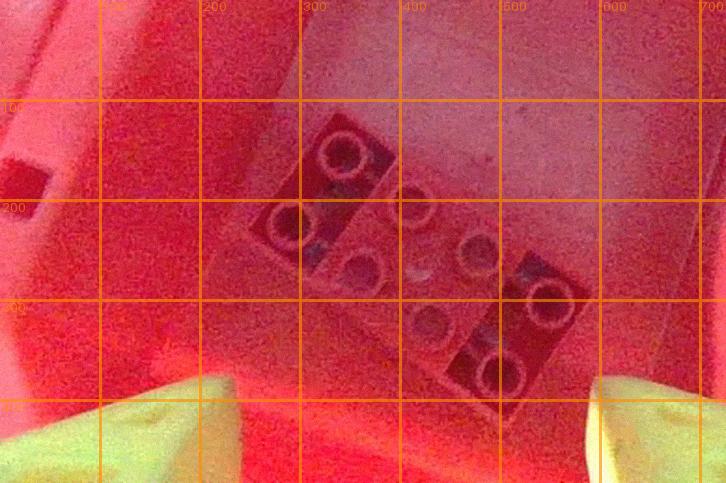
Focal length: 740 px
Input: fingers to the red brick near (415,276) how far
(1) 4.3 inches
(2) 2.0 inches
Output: (2)
